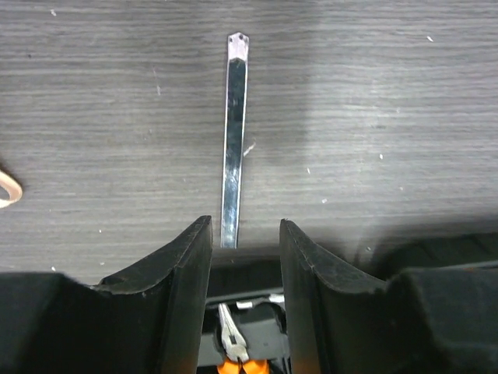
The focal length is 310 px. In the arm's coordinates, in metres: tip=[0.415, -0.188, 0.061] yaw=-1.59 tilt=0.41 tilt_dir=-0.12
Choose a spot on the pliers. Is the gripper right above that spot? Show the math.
Pliers: at (237, 361)
Spot straight below the gripper: (242, 185)
Error right in the image ≈ -0.004 m
Error up in the image ≈ -0.148 m
Image right, in the arm's axes = (cos(yaw), sin(yaw)) = (cos(-1.59), sin(-1.59)) = (-0.019, -1.000)
Image up, in the arm's axes = (-sin(yaw), cos(yaw)) = (1.000, -0.019)
Move = error right · image right + error up · image up = -0.004 · (-0.019, -1.000) + (-0.148) · (1.000, -0.019) = (-0.148, 0.007) m
Target = tip + move = (0.415, -0.188) + (-0.148, 0.007) = (0.267, -0.181) m
Distance to move = √((-0.148)² + 0.007²) = 0.148 m
Lined up (within 0.02 m)? 0.148 ≥ 0.02, so no
